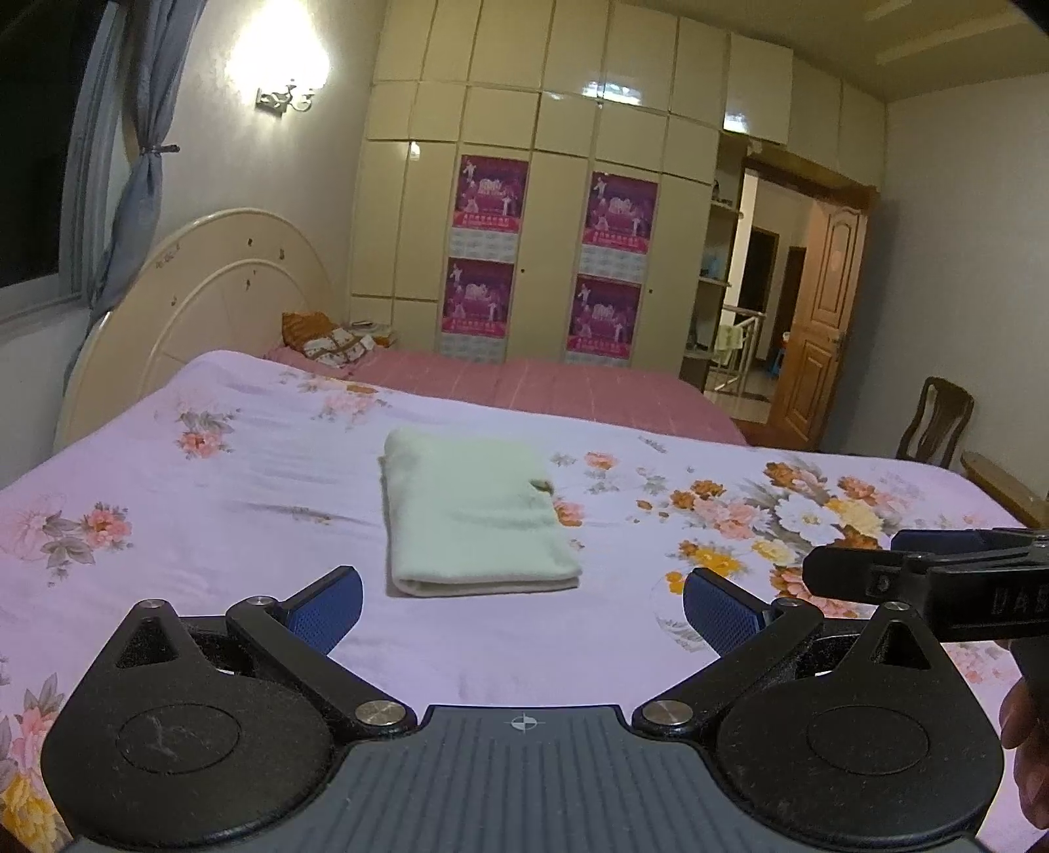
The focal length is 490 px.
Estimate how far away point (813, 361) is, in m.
3.101
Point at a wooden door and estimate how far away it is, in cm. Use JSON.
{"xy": [820, 329], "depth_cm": 299.0}
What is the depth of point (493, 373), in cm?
224.1
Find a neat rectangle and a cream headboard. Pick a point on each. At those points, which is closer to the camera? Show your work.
Neat rectangle: at (476, 519), depth ~ 50.5 cm
Cream headboard: at (197, 296), depth ~ 123.9 cm
Compare the depths: 50.5 < 123.9
Closer to the camera: neat rectangle
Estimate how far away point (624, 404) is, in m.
1.920
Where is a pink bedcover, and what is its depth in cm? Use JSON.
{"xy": [538, 388], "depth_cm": 196.8}
